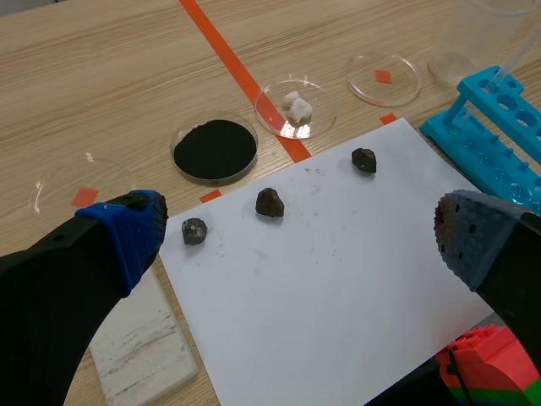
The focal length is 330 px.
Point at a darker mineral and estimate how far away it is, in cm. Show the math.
Location: (269, 205)
Endpoints: (269, 188), (269, 216)
Apparent span = 216 - 188 = 28 px
Real span ≈ 2.5 cm
Distance = focal length · real span / apparent span = 330 · 2.5 / 28 = 29.5 cm
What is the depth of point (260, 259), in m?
0.291
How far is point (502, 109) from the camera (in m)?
0.288
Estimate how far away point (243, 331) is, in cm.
26.2
